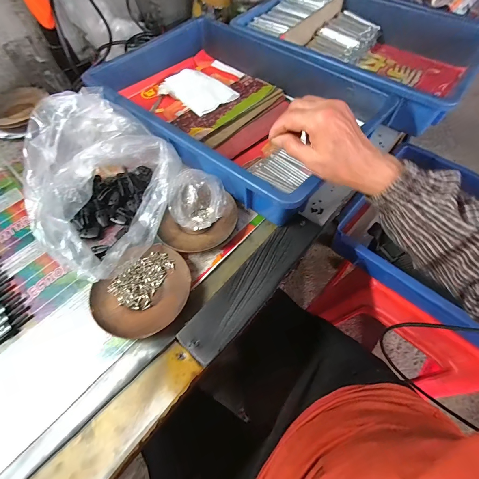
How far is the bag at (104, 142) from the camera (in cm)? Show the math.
Edges: (92, 90), (92, 282)
True size ≈ 25.2 cm
Size in pixels = 282 - 90 = 192 px
Focal length ≈ 260 px
Depth = focal length × true size / size in pixels = 260 × 25.2 / 192 = 34.1 cm
